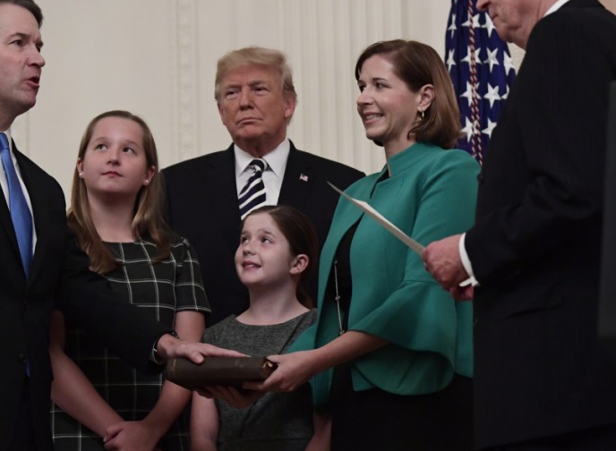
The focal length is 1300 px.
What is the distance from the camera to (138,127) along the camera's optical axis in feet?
12.6

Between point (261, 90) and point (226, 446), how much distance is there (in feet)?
4.51

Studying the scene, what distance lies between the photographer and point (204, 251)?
4094 mm

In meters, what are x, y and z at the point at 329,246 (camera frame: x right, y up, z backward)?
(0.06, -0.06, -3.44)

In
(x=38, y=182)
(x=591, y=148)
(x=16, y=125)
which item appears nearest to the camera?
(x=591, y=148)

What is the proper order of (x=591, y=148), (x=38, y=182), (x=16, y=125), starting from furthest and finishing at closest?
1. (x=16, y=125)
2. (x=38, y=182)
3. (x=591, y=148)

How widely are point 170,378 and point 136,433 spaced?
29cm

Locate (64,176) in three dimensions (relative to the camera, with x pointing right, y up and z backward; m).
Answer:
(-1.14, 0.23, -6.02)

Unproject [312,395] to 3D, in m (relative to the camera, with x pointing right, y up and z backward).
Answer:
(0.01, -0.46, -3.53)

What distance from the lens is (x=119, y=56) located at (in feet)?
20.1

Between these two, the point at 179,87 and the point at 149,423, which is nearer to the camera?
the point at 149,423

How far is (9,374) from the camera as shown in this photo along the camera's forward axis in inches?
112

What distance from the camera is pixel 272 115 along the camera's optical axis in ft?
14.3

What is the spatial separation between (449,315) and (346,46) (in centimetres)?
300

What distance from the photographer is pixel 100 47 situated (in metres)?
6.14

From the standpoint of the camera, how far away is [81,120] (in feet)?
19.9

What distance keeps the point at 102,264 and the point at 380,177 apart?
0.79m

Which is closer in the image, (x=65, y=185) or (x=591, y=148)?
(x=591, y=148)

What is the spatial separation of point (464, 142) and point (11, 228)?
9.02ft

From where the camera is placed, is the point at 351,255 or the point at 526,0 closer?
the point at 526,0

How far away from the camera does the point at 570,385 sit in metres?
2.41

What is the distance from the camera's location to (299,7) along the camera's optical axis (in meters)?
6.10

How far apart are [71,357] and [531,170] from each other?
1546 millimetres
